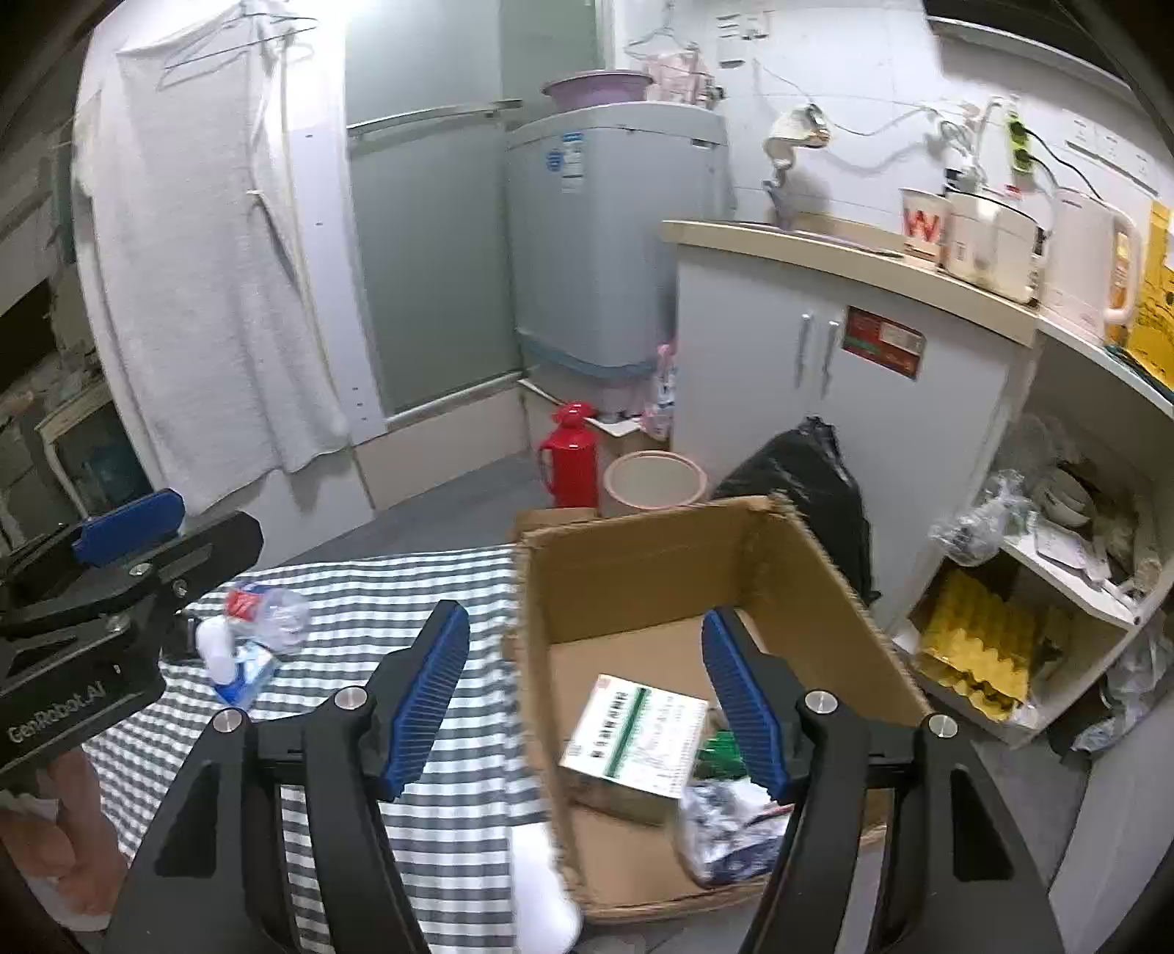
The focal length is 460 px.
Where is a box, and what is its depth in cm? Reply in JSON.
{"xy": [625, 763], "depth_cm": 24.5}
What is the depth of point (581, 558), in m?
0.36
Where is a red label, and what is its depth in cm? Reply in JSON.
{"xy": [878, 339], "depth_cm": 59.1}
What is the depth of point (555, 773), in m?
0.24
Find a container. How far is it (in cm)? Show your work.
Location: (642, 481)
Edge pixels: (604, 486), (704, 474)
Apparent span = √((704 − 604)² + (486 − 474)²) = 101 px
Real span ≈ 24.1 cm
Depth = focal length × real span ÷ apparent span = 460 × 24.1 ÷ 101 = 109.8 cm
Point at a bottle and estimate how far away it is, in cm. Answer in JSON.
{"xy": [266, 614], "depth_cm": 33.6}
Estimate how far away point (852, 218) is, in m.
0.82
